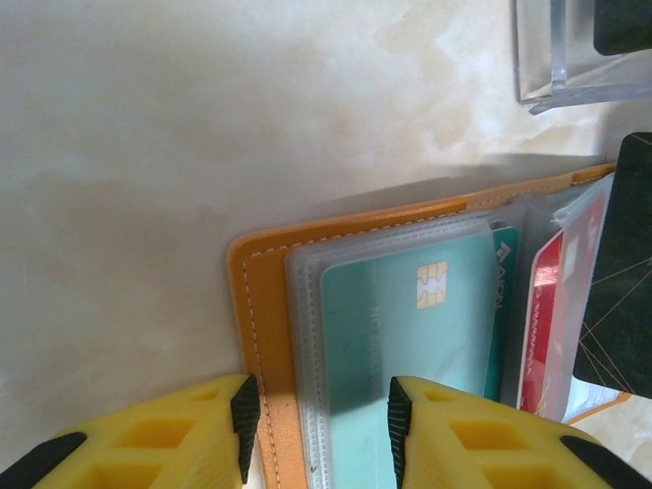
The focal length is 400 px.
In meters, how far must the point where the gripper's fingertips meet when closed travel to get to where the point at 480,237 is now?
0.052

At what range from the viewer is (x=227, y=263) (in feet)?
0.269

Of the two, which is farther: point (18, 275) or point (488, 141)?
point (488, 141)

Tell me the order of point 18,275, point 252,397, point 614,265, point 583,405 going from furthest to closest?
point 583,405 → point 614,265 → point 252,397 → point 18,275

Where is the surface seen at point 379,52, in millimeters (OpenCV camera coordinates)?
(12, -40, 82)

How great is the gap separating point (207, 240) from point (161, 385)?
0.108 feet

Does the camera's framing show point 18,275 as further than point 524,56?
No

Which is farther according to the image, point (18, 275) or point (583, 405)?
point (583, 405)

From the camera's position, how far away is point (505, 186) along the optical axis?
10.9 cm

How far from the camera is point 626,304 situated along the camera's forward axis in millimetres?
124

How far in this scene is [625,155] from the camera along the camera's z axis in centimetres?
11.4

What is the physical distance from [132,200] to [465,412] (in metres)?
0.071

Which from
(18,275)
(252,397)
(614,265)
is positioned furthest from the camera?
(614,265)

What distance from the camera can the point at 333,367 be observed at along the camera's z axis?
9.0 cm

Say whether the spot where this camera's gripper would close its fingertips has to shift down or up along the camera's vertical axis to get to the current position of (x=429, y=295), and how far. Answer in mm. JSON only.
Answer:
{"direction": "up", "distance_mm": 23}

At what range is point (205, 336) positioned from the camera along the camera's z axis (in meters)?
0.085

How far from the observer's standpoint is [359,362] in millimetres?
92

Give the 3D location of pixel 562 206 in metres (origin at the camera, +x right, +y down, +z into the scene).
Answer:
(0.061, -0.010, 0.099)

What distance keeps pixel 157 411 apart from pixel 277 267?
0.115ft

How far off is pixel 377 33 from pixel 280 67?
0.022 m

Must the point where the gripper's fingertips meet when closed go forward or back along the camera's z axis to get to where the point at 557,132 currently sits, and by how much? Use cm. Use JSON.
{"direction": "forward", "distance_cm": 1.8}

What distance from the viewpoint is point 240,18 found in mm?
70

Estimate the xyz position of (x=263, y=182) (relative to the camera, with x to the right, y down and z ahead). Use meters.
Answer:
(-0.011, -0.013, 0.080)

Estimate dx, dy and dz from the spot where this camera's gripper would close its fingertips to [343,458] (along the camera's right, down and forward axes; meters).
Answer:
(0.005, 0.019, 0.007)

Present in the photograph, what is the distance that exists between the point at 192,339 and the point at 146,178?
0.034 metres

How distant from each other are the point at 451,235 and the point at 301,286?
0.122 feet

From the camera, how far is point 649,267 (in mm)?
119
